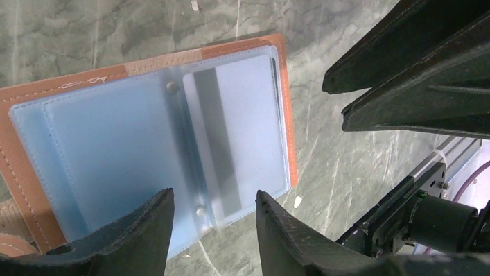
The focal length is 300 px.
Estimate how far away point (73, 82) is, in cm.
12.4
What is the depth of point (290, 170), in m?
0.205
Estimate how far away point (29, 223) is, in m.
0.124
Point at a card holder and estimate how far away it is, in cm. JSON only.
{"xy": [177, 127], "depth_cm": 14.8}
